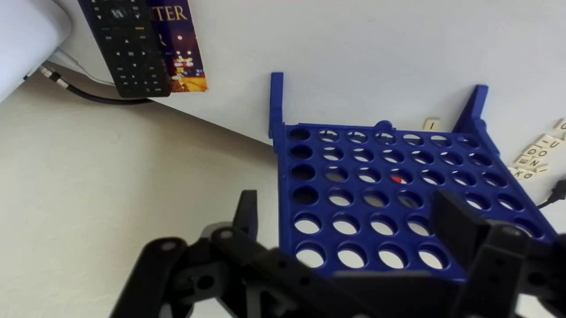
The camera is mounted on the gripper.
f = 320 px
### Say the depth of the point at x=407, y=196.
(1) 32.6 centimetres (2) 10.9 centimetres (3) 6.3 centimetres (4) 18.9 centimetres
1

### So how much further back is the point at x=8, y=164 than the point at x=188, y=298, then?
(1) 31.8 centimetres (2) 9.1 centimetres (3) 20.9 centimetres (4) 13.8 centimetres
3

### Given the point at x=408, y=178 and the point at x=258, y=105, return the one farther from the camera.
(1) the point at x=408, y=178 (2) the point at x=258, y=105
2

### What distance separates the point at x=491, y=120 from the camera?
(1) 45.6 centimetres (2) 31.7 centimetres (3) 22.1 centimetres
1

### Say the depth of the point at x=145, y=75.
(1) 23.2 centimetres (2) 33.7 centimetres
2

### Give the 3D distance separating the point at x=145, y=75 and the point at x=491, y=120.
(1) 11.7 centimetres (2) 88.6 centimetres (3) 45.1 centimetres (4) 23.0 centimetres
3

